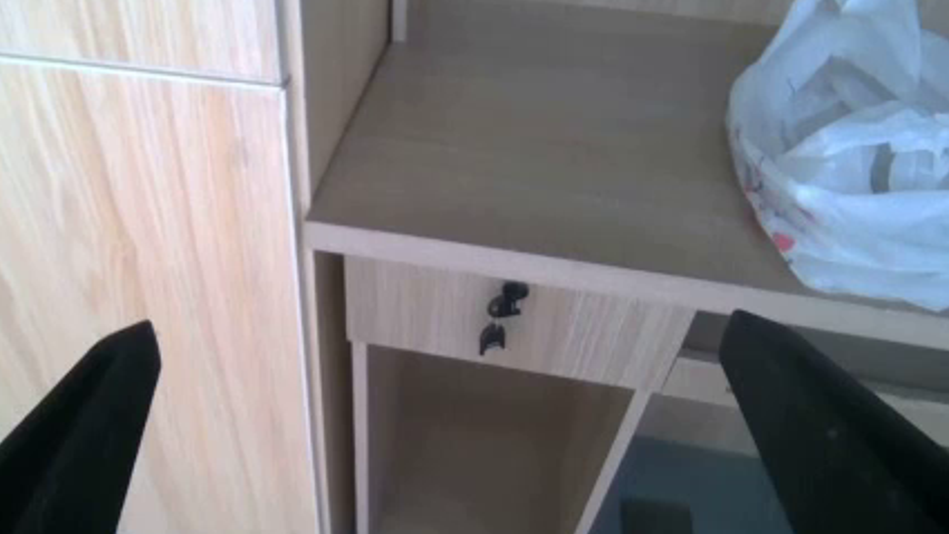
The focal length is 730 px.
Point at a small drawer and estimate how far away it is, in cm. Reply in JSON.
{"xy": [583, 336], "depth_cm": 63.2}
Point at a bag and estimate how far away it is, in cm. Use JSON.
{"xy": [892, 146], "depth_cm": 49.2}
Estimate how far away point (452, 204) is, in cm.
60.8
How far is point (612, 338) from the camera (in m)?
0.63
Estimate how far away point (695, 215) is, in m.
0.60
